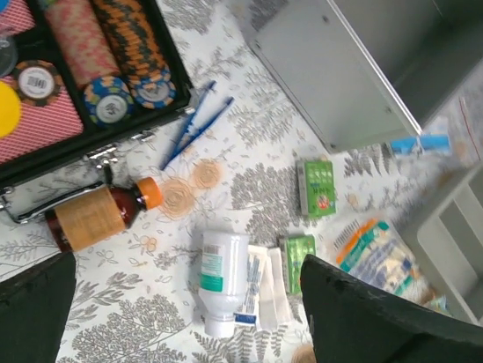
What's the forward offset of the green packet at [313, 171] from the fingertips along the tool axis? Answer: Roughly 21.6 cm.
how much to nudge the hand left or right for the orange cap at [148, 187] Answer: It comes to 3.5 cm left.
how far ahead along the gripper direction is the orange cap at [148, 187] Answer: 15.5 cm along the approach axis.
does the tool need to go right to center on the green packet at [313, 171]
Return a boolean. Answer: True
